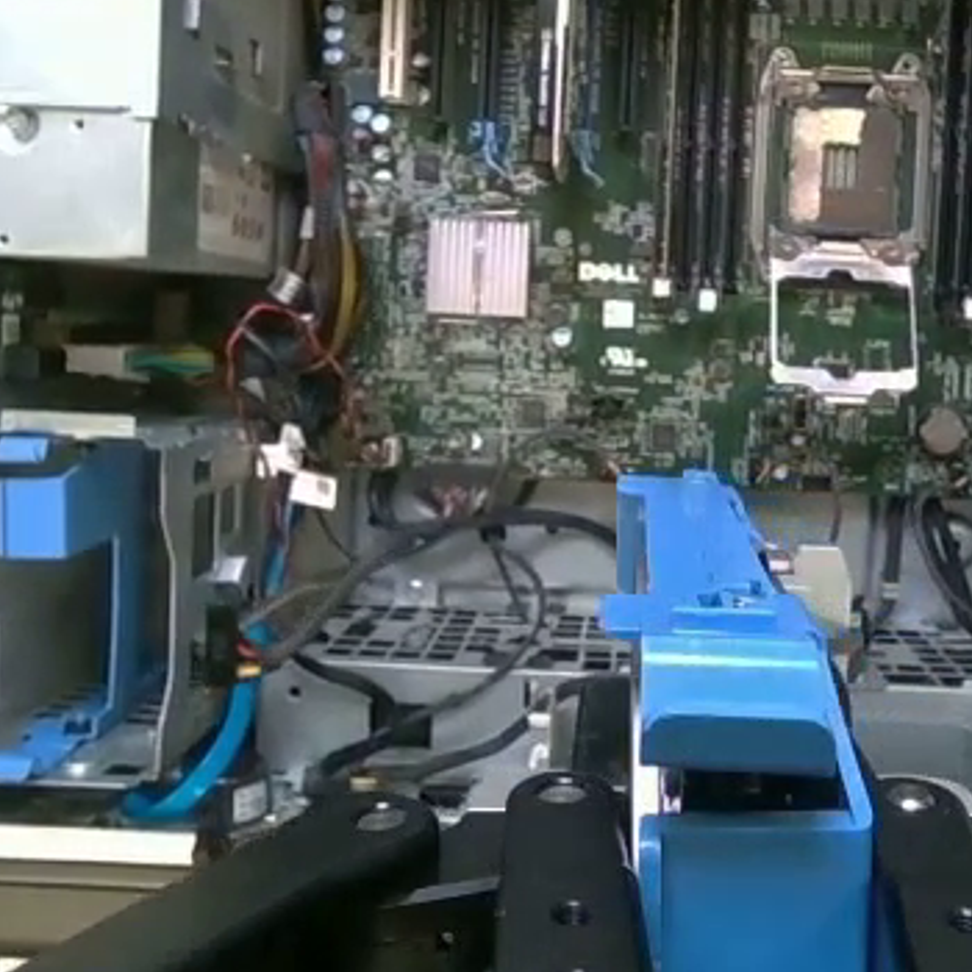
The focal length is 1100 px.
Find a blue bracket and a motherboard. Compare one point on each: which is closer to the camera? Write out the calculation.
Blue bracket: pixel (756, 898), depth ≈ 10.6 cm
Motherboard: pixel (692, 162), depth ≈ 48.9 cm
Comparison: 10.6 < 48.9
Closer: blue bracket
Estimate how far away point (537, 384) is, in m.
0.499
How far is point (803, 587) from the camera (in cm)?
41.8
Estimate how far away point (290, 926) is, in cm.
9.5
